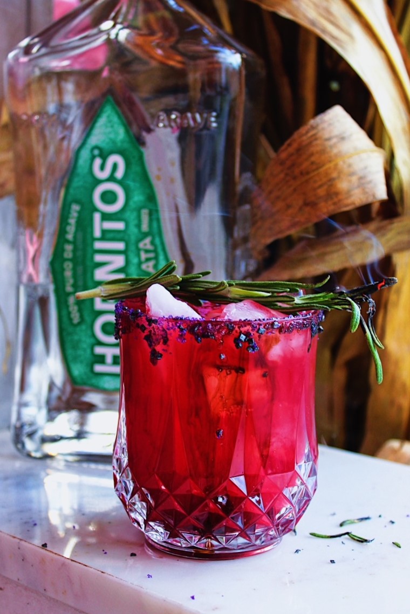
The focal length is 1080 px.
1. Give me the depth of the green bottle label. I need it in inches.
20.6
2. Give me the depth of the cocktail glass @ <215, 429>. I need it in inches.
15.1
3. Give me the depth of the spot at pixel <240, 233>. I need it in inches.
21.0
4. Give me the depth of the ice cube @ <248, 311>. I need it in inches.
15.4
